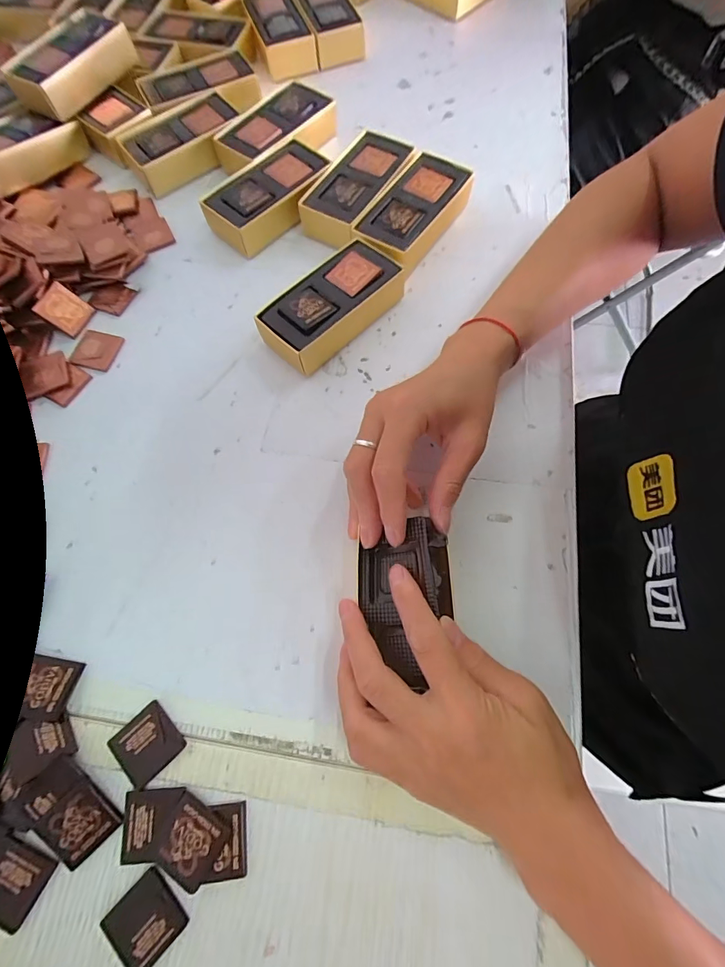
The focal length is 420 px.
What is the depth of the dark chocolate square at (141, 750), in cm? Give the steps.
Opposite edges: (121, 769), (172, 721)
Physical size ≈ 4.2 cm
Size in the image = √((172 - 121)² + (769 - 721)²) = 70 px
Distance from the camera = focal length · physical size / size in the image = 420 · 4.2 / 70 = 25.2 cm
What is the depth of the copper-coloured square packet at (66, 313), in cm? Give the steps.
Opposite edges: (41, 295), (85, 327)
Physical size ≈ 4.5 cm
Size in the image = √((85 - 41)² + (327 - 295)²) = 54 px
Distance from the camera = focal length · physical size / size in the image = 420 · 4.5 / 54 = 35.0 cm
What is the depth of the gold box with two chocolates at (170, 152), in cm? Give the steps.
Opposite edges: (131, 171), (237, 112)
Physical size ≈ 11.9 cm
Size in the image = √((237 - 131)² + (171 - 112)²) = 121 px
Distance from the camera = focal length · physical size / size in the image = 420 · 11.9 / 121 = 41.3 cm
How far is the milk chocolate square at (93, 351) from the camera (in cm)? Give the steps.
Opposite edges: (77, 343), (116, 357)
Physical size ≈ 3.5 cm
Size in the image = √((116 - 77)² + (357 - 343)²) = 41 px
Distance from the camera = focal length · physical size / size in the image = 420 · 3.5 / 41 = 35.9 cm
